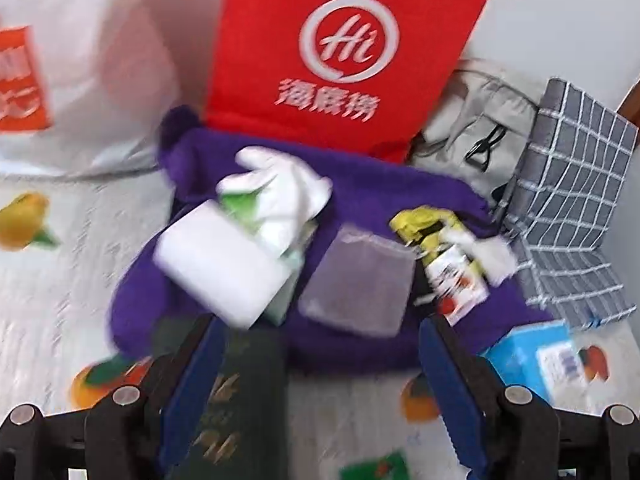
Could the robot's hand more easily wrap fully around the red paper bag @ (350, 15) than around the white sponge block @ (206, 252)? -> No
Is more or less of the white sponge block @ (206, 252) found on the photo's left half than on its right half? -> More
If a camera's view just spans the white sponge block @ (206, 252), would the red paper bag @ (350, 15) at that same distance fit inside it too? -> No
